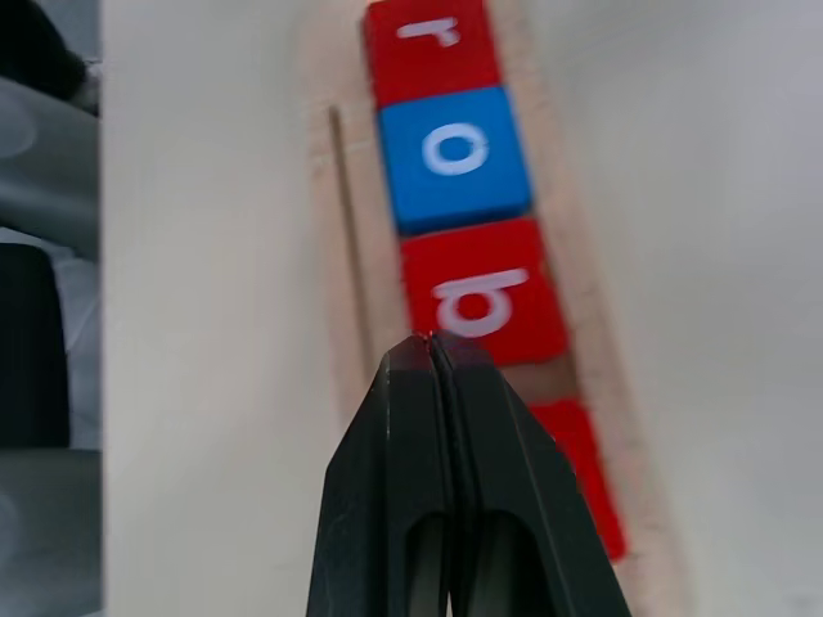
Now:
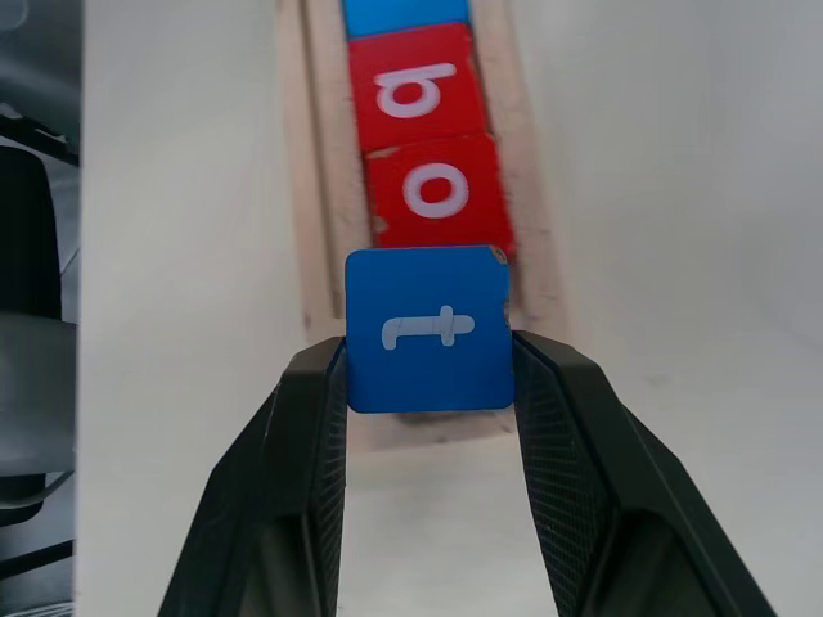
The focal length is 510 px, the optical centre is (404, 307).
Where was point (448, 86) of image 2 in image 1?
[519, 293]
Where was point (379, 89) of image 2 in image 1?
[440, 298]
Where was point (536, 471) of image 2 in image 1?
on the gripper
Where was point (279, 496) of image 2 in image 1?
on the gripper
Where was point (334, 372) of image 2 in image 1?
on the gripper
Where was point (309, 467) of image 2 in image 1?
on the gripper
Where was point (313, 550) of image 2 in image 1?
on the gripper
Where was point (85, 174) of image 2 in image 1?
[107, 371]
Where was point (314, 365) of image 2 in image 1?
on the gripper
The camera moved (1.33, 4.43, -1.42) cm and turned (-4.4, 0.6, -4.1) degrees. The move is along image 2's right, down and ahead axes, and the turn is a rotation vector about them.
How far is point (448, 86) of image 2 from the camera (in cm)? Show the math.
In image 1: (519, 293)
Lens distortion: small
With the camera's turn undone = (519, 293) rotated by (4.4, -0.6, 4.1) degrees = (516, 262)
Shift in y = 262 − 86 = 176 px
Pixels from centre = 262 − 307 = -45 px
Depth = (focal length × move down − pixels from centre × move ahead) ÷ shift = (510 × 4.43 − (-45) × (-1.42)) ÷ 176 = (2259.3 − 63.9) ÷ 176 = 2195.4 ÷ 176 = 12.5 cm
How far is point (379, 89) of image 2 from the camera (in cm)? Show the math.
In image 1: (440, 298)
Lens distortion: small
With the camera's turn undone = (440, 298) rotated by (4.4, -0.6, 4.1) degrees = (437, 261)
Shift in y = 261 − 89 = 172 px
Pixels from centre = 261 − 307 = -46 px
Depth = (focal length × move down − pixels from centre × move ahead) ÷ shift = (510 × 4.43 − (-46) × (-1.42)) ÷ 172 = (2259.3 − 65.32) ÷ 172 = 2193.98 ÷ 172 = 12.8 cm
